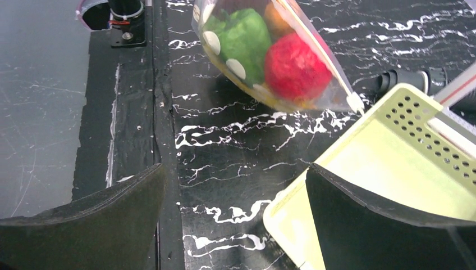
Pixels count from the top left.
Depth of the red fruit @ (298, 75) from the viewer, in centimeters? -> 24.8
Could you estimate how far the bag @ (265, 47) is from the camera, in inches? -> 10.1
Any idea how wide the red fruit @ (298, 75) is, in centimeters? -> 7.1
